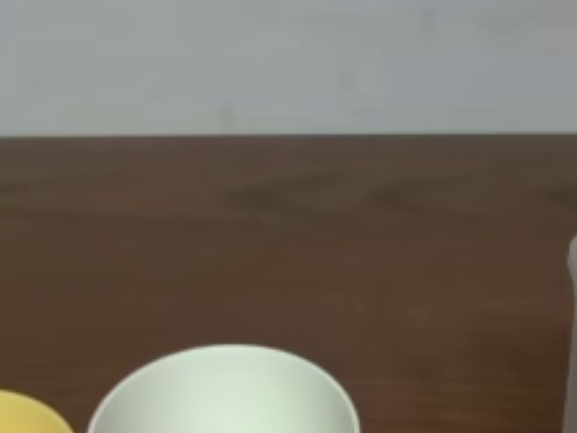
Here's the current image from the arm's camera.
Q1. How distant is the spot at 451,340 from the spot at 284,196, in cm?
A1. The distance is about 17.7 centimetres.

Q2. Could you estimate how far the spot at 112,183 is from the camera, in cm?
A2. Roughly 56.0 centimetres.

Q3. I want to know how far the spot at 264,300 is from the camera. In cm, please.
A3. About 43.6 centimetres.

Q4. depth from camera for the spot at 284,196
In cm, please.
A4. I'd say 53.8 centimetres.

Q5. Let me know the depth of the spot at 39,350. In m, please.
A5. It's about 0.402 metres away.

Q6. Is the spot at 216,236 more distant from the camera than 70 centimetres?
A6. No.

